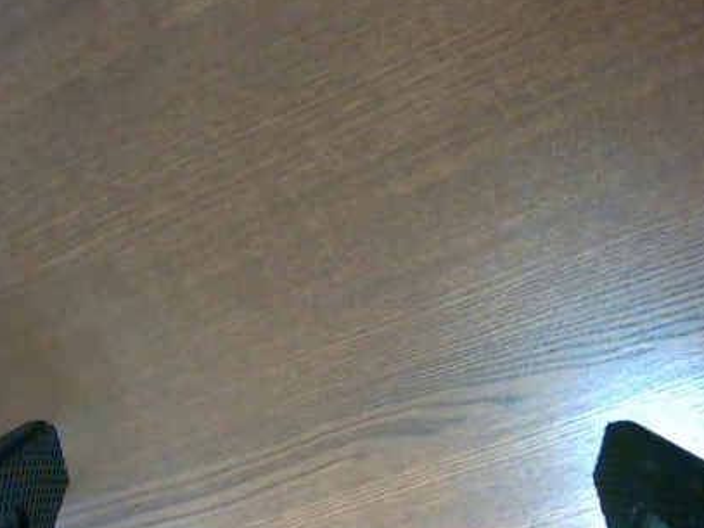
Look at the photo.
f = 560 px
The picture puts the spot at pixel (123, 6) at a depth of 31.4 centimeters.
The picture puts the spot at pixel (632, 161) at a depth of 30.6 centimeters.
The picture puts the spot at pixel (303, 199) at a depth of 32.0 centimeters.
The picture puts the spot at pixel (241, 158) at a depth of 32.0 centimeters.
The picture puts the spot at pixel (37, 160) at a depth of 32.9 centimeters.
